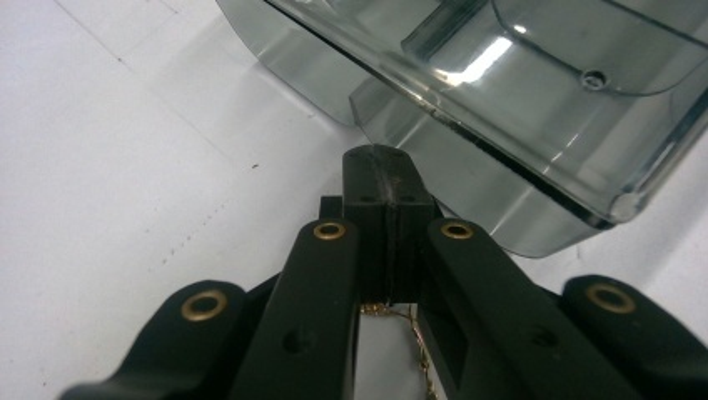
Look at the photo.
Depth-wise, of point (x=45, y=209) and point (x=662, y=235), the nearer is point (x=662, y=235).
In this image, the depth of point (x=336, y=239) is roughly 7.4 cm.
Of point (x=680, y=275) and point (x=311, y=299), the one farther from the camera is point (x=680, y=275).
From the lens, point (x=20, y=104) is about 14.5 cm away.
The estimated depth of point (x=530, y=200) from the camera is 10.0 cm.
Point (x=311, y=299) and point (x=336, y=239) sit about 1.8 cm from each other.
